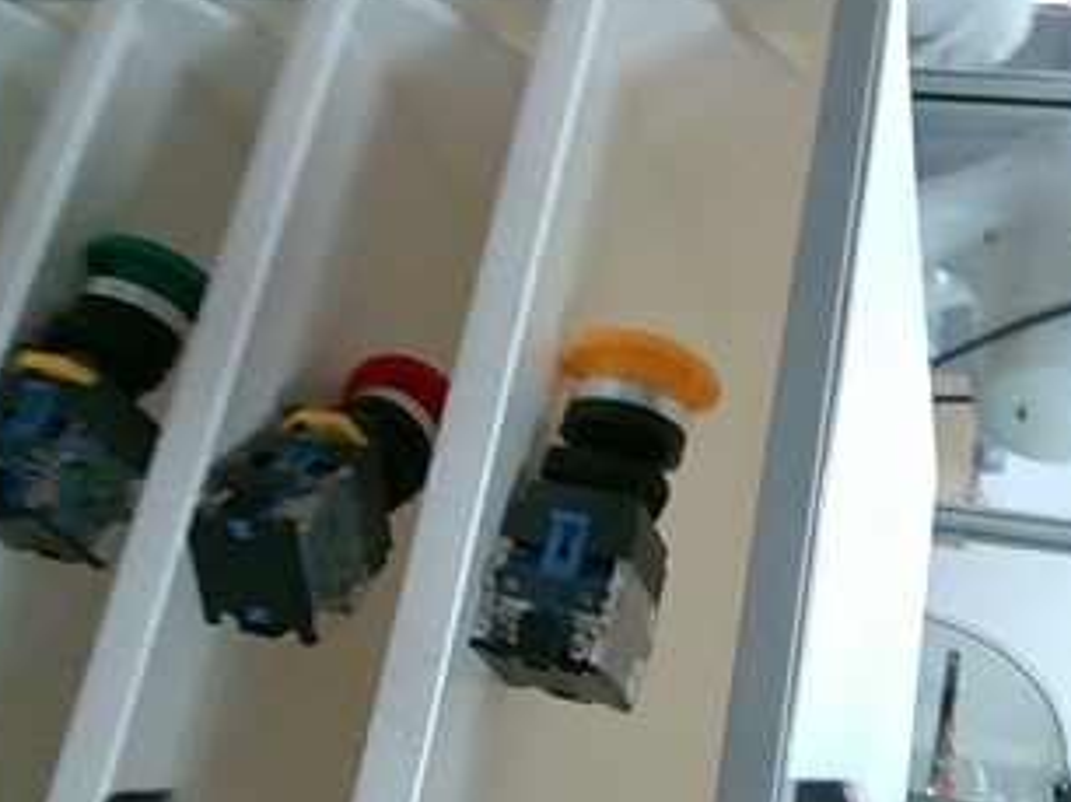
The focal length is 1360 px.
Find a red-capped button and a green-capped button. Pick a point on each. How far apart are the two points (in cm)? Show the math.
Red-capped button: pixel (313, 488), depth ~ 29.3 cm
Green-capped button: pixel (92, 397), depth ~ 31.9 cm
Gap across the image ~ 6.0 cm
Depth gap = 31.9 - 29.3 = 2.6 cm
Straight-line distance = sqrt(gap across the image**2 + depth gap**2) = sqrt(6.0**2 + 2.6**2) = 6.5 cm
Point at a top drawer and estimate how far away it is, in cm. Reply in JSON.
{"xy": [652, 173], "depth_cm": 35.0}
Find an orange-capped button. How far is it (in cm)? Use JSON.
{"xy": [582, 502], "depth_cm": 28.9}
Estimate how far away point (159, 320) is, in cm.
33.6
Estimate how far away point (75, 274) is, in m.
0.346
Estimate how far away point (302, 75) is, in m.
0.326
